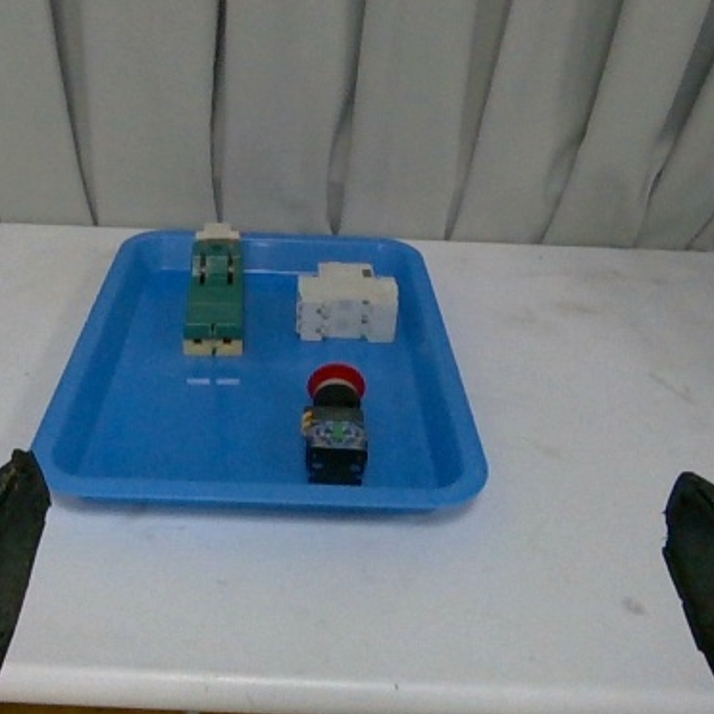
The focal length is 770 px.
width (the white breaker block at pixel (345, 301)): 75 mm
